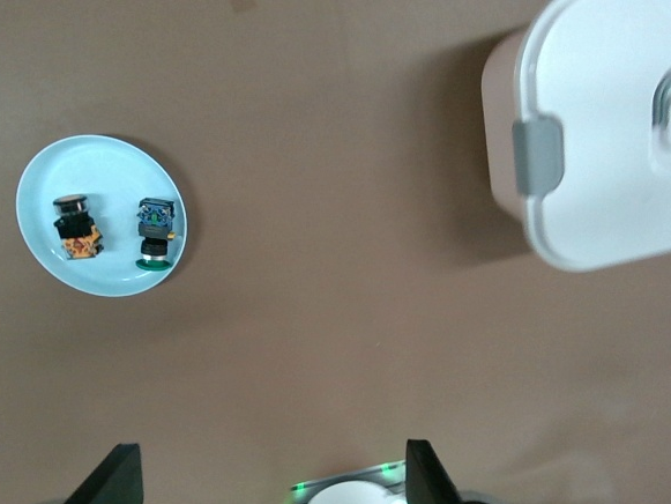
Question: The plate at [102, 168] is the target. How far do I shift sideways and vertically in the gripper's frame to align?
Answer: Left by 8.5 inches, up by 6.3 inches.

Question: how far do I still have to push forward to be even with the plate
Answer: Approx. 13.6 inches.

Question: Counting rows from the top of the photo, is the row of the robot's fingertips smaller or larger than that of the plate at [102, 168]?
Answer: Larger.

